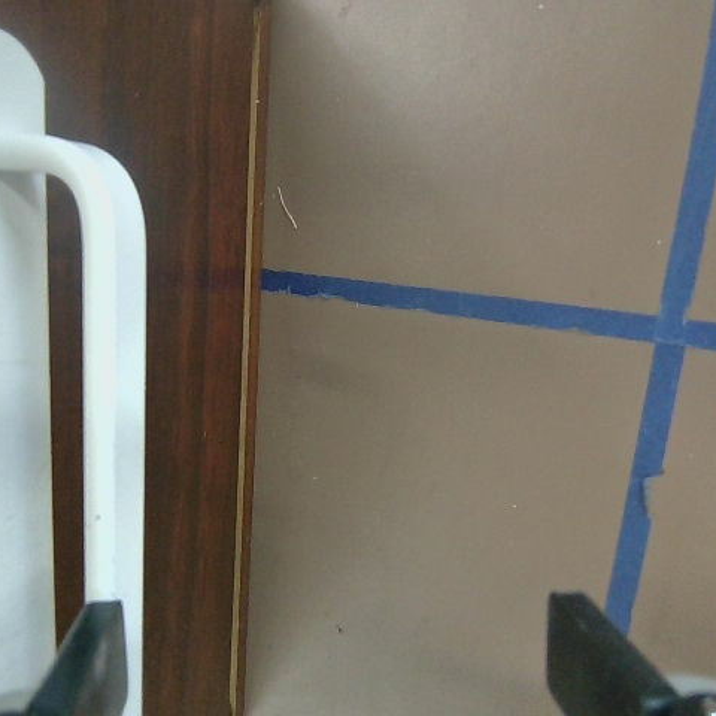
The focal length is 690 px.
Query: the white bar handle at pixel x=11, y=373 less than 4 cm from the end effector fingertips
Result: Nope
